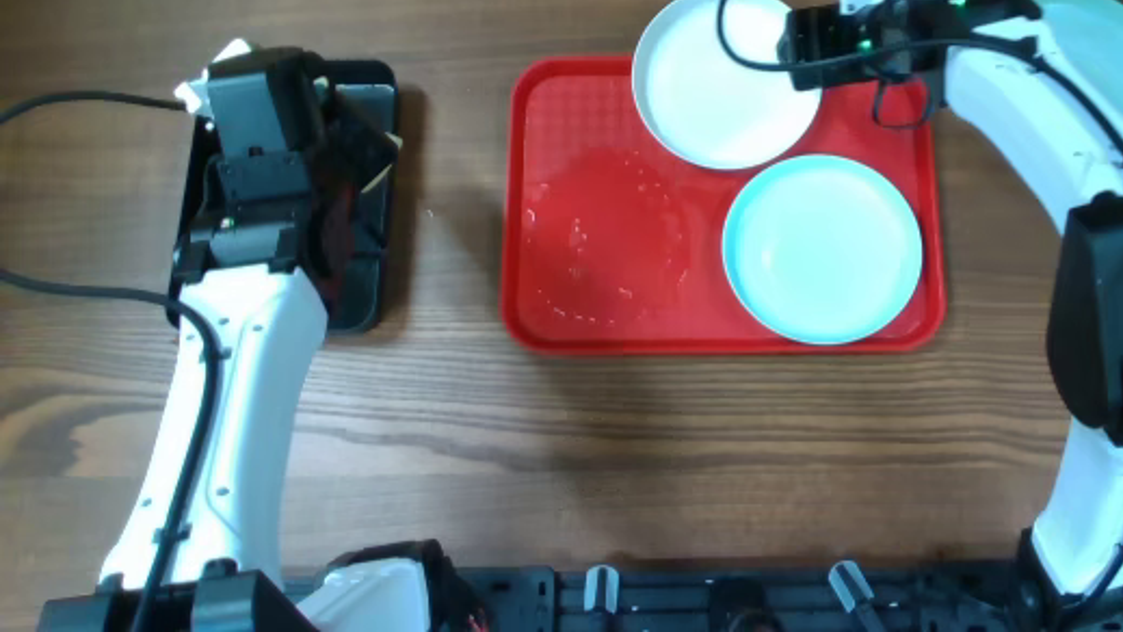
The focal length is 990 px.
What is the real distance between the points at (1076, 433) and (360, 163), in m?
0.517
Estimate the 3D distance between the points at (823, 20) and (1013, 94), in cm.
25.4
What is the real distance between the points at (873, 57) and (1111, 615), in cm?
44.3
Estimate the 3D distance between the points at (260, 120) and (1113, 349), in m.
0.484
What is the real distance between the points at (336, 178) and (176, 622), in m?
0.300
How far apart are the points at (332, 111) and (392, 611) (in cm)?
34.2
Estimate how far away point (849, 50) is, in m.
0.807
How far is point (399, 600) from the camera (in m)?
0.640
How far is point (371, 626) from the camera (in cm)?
58.7
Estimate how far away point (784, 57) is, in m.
0.889
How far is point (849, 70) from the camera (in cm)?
81.4
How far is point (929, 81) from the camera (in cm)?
67.2
